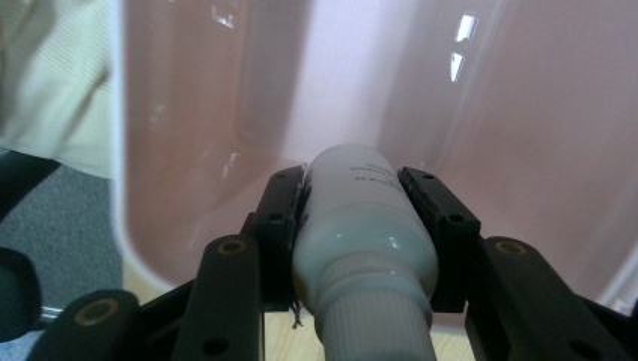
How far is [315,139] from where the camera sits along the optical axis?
211 mm

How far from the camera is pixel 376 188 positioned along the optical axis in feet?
0.27

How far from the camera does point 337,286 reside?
0.206 feet

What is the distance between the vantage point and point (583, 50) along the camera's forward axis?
0.614 ft

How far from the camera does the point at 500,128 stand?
208 millimetres

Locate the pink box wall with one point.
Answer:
(528,151)

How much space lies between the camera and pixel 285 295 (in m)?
0.08

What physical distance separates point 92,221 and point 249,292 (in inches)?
41.43

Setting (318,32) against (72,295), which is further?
(72,295)

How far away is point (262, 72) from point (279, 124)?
3.2 centimetres

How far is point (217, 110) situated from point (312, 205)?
14.2cm

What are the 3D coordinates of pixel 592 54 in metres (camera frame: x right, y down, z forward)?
(0.159, -0.073, 0.188)

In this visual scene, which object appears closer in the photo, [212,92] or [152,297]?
[212,92]

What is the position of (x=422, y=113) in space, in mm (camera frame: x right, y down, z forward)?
(66, -43, 205)

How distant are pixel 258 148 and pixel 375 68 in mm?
88

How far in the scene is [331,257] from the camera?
7.0 cm

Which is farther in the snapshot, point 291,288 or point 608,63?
point 608,63

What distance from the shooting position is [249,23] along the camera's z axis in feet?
0.60

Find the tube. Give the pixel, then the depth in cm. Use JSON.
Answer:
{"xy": [361, 226], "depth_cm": 7.0}
